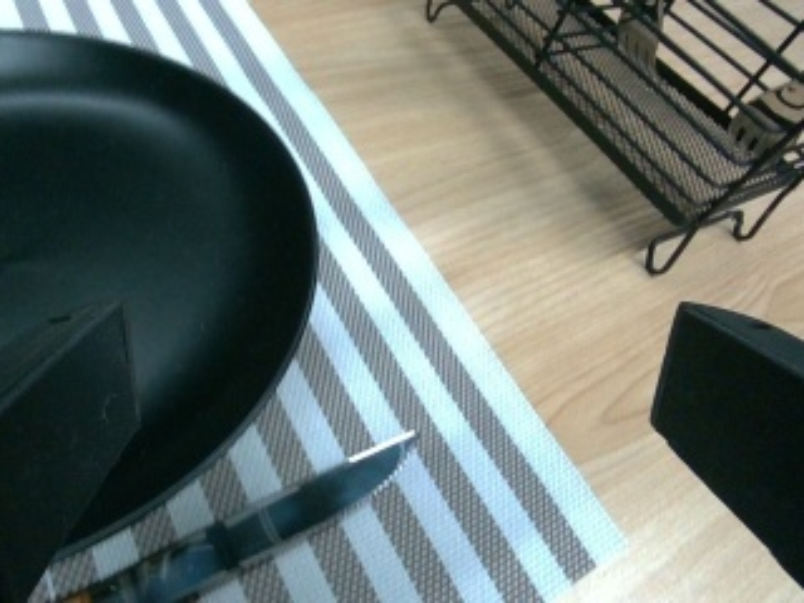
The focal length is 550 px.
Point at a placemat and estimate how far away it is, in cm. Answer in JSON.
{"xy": [486, 528], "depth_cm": 17.5}
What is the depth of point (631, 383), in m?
0.214
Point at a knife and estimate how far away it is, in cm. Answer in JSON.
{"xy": [242, 538], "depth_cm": 16.0}
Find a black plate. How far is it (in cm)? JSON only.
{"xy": [48, 179], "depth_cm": 21.3}
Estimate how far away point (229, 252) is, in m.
0.206
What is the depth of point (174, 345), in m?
0.185
